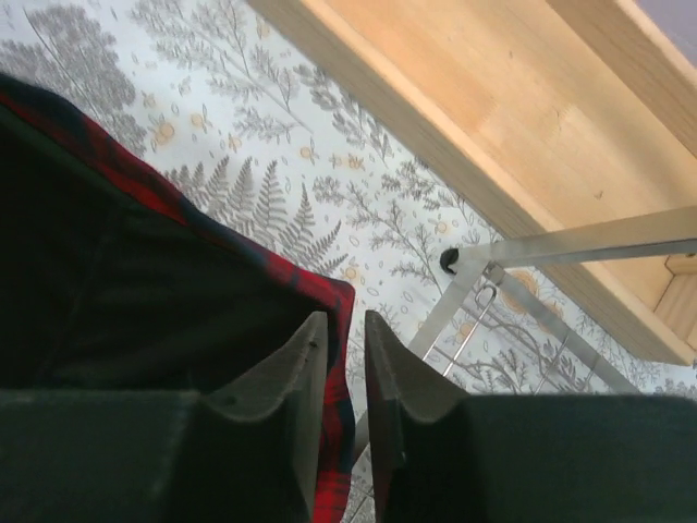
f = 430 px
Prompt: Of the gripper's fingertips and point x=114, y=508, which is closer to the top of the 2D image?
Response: the gripper's fingertips

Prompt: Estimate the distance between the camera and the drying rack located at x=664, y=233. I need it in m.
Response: 0.182

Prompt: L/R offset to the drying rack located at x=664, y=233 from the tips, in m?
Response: right: 0.137

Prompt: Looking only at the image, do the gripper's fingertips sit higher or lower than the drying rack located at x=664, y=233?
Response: lower

